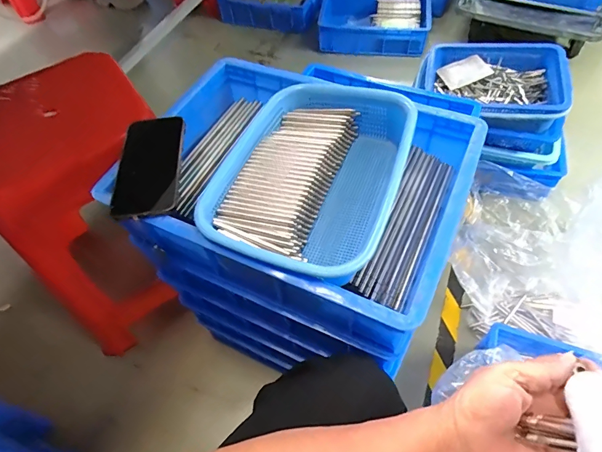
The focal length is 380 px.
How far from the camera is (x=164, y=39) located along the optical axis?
1.458 m

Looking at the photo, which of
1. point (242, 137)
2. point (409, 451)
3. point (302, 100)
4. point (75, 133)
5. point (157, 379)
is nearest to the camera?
point (409, 451)

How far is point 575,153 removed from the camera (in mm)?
1146

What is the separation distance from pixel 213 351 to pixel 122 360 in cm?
20.0

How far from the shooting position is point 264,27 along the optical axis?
161.5 cm

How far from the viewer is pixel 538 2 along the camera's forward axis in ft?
4.182

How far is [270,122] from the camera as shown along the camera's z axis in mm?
531

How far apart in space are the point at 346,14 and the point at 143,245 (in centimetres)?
151.9

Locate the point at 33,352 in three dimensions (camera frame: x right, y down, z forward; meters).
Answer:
(-0.825, 0.390, 1.184)

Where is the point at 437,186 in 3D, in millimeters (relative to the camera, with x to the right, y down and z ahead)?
(183, -53, 515)

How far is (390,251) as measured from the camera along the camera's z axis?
0.460 metres

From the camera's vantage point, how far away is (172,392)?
2.742 feet

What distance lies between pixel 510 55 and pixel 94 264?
126.5cm

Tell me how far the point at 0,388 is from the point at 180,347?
2.340 ft

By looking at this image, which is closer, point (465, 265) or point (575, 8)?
point (465, 265)

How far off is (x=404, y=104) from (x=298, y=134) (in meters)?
0.143

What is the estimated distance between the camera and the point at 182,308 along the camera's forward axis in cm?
91.1

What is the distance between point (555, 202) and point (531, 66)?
1.136 ft

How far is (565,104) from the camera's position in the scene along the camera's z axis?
828mm

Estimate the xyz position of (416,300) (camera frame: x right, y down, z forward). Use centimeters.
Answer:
(10.9, 7.0, 36.1)

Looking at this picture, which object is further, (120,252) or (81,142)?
(120,252)

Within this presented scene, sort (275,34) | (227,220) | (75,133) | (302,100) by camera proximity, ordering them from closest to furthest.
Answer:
(227,220)
(302,100)
(75,133)
(275,34)

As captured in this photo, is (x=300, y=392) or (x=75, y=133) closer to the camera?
(x=300, y=392)
